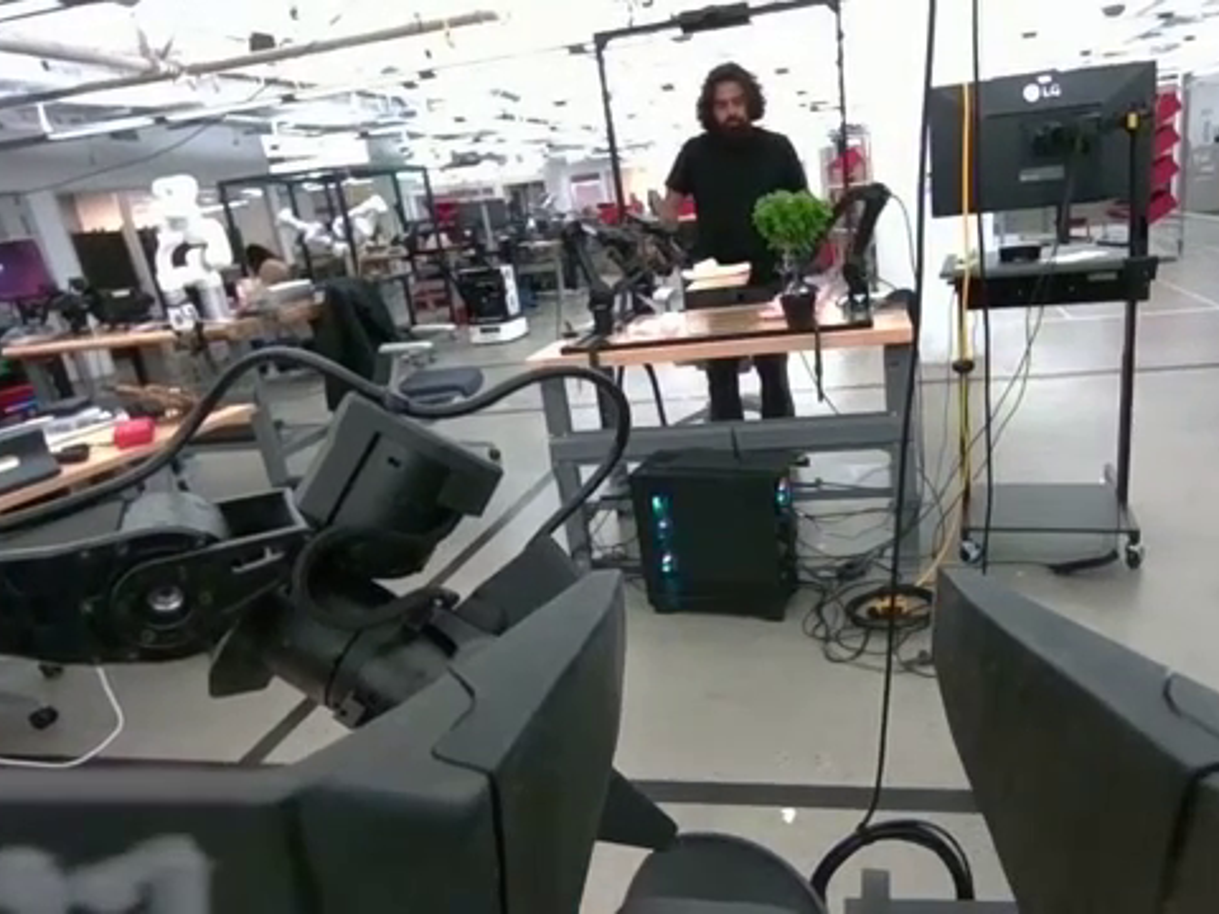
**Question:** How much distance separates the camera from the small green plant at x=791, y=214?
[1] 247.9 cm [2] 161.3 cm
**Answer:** 1

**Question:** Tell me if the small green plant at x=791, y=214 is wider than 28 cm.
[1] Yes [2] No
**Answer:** 2

